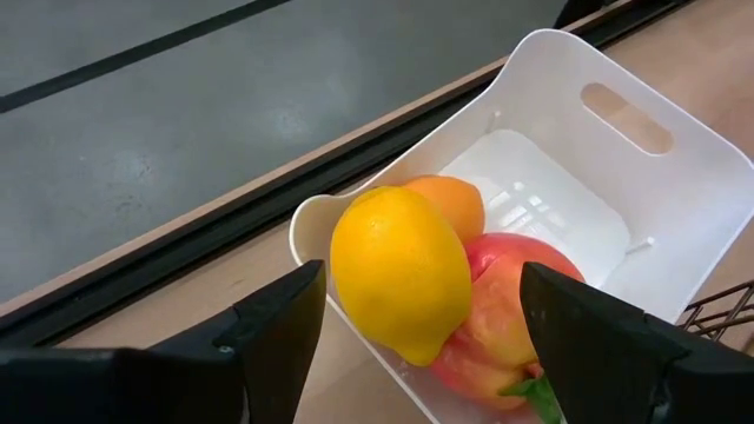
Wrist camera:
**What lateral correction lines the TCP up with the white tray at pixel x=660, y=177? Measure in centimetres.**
It's 15.3 centimetres right.

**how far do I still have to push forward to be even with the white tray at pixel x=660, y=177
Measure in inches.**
The white tray at pixel x=660, y=177: 4.7 inches.

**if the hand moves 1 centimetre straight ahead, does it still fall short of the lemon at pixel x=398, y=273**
yes

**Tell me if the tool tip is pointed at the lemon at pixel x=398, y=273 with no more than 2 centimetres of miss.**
yes

